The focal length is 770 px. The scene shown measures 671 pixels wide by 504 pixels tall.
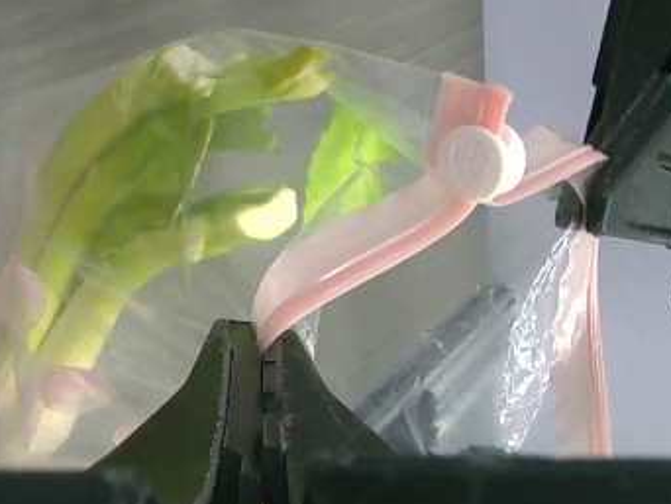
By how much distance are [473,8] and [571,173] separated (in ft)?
2.00

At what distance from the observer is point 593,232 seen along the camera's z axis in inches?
8.44

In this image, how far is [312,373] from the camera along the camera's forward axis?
4.46 inches

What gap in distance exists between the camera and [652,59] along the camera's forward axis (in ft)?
0.82

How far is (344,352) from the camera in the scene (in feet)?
2.21

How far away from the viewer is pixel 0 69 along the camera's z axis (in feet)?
1.23

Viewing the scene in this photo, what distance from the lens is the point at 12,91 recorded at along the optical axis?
38.3cm

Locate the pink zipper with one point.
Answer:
(361, 244)

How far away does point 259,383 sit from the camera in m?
0.11

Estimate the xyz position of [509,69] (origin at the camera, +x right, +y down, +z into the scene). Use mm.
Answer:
(183, -194, 829)

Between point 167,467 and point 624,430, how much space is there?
97.6 cm

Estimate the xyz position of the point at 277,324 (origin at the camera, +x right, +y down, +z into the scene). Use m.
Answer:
(-0.010, 0.013, 0.135)

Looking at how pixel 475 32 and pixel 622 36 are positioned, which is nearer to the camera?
pixel 622 36

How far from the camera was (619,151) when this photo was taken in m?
0.22

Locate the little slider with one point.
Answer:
(471,157)

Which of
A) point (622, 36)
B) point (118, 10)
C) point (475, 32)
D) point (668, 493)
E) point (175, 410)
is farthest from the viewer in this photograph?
point (475, 32)

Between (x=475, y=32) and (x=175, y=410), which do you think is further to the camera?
(x=475, y=32)

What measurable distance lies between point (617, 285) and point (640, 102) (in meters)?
0.70
